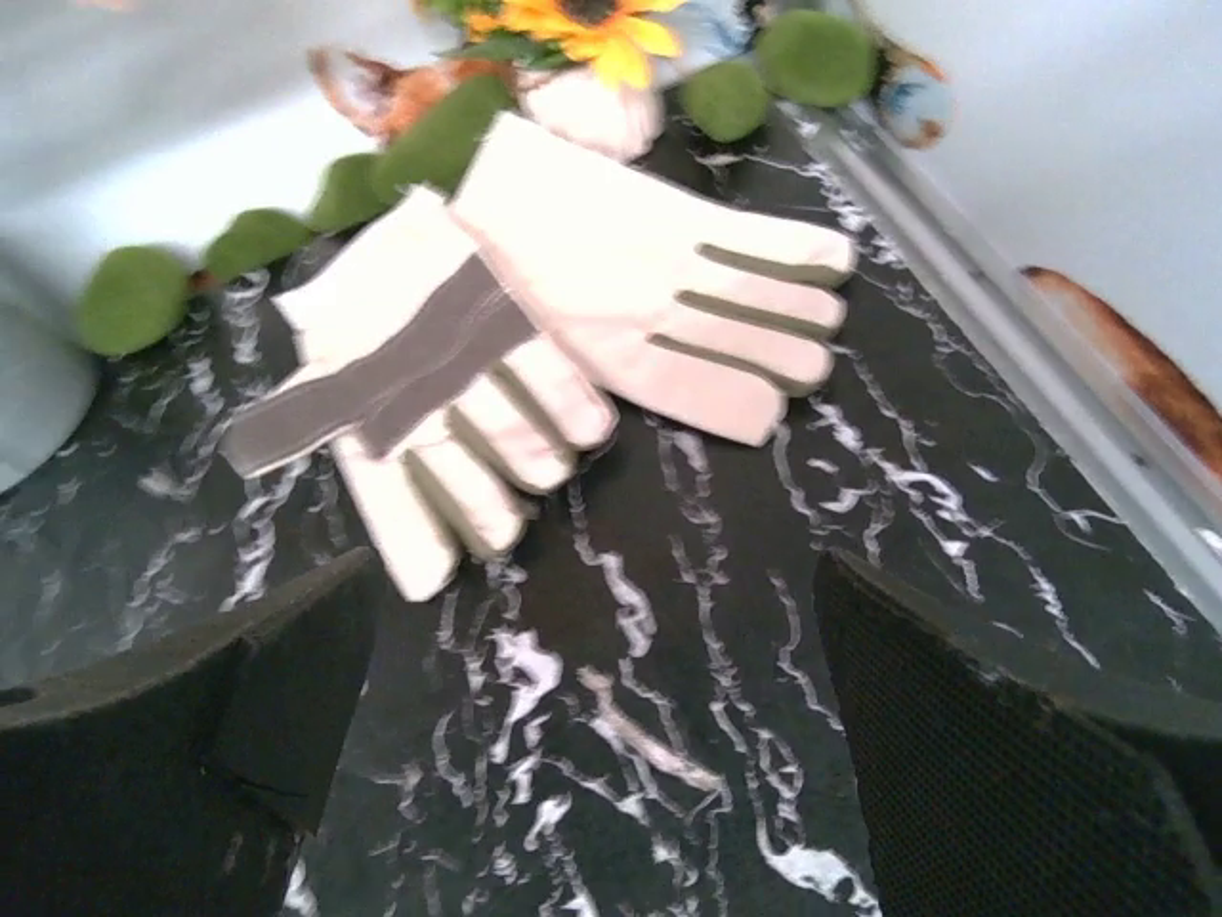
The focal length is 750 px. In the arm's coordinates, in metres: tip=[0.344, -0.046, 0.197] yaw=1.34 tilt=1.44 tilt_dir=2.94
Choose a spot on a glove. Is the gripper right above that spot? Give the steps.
Glove: pixel (680, 297)
Spot straight below the gripper: (715, 755)
Error right in the picture ≈ 0.000 m
Error up in the picture ≈ 0.234 m
Picture right, in the arm's axes = (cos(yaw), sin(yaw)) = (cos(1.34), sin(1.34)) = (0.229, 0.973)
Picture up, in the arm's axes = (-sin(yaw), cos(yaw)) = (-0.973, 0.229)
Move = error right × picture right + error up × picture up = 0.000 × (0.229, 0.973) + 0.234 × (-0.973, 0.229) = (-0.228, 0.054) m
New position = tip + move = (0.344, -0.046) + (-0.228, 0.054) = (0.116, 0.008) m
Distance to move = √((-0.228)² + 0.054²) = 0.234 m
Lined up (within 0.02 m)? 0.234 ≥ 0.02, so no
